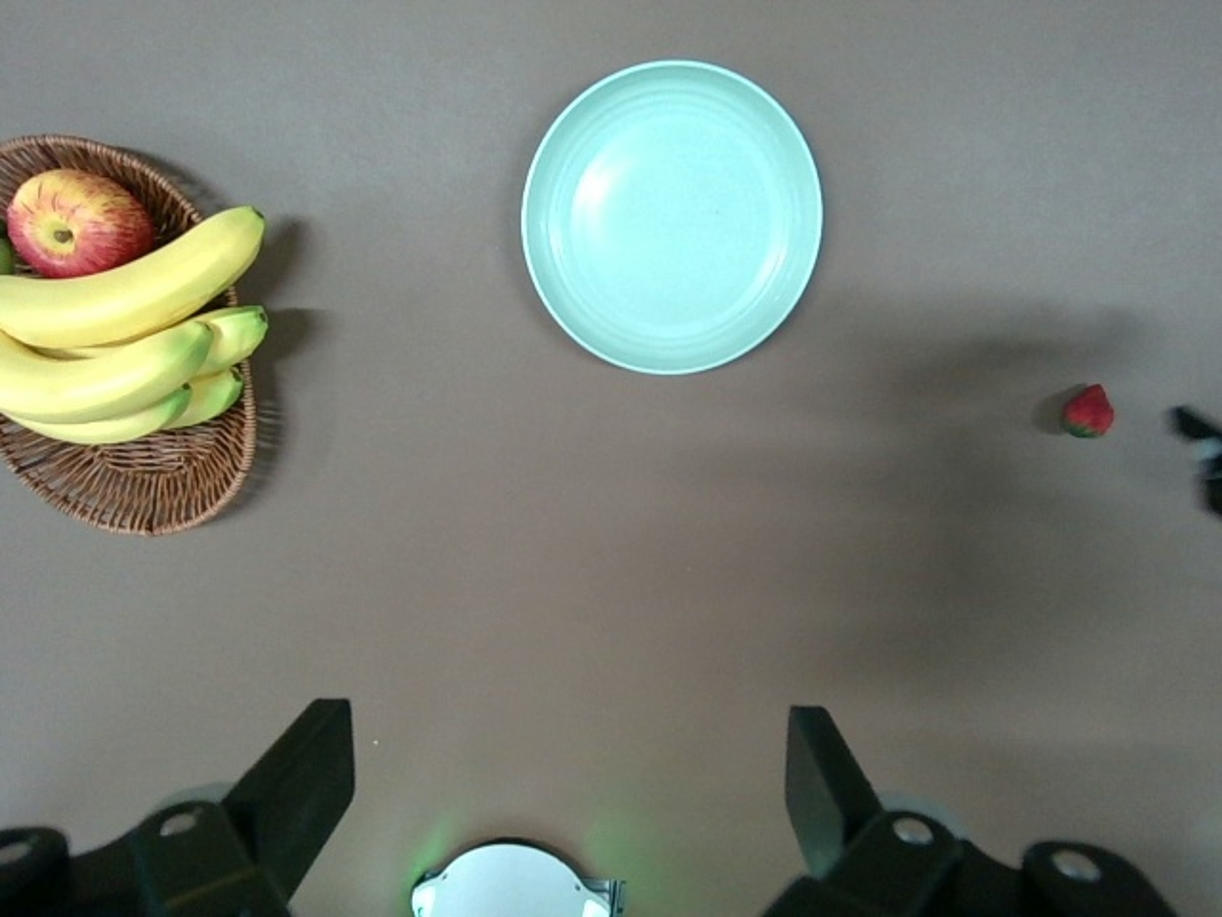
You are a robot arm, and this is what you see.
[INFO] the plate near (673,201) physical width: 19.8 centimetres
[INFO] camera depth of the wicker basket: 56.9 centimetres
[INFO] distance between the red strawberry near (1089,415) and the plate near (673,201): 33.5 centimetres
